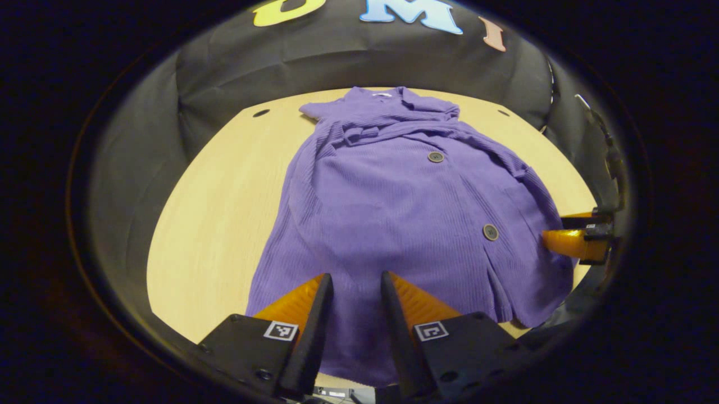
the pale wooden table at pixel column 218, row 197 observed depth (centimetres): 22.6
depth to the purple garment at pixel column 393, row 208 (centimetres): 18.7
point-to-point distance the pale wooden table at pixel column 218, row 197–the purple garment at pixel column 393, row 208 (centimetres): 26.7
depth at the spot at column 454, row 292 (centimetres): 12.7
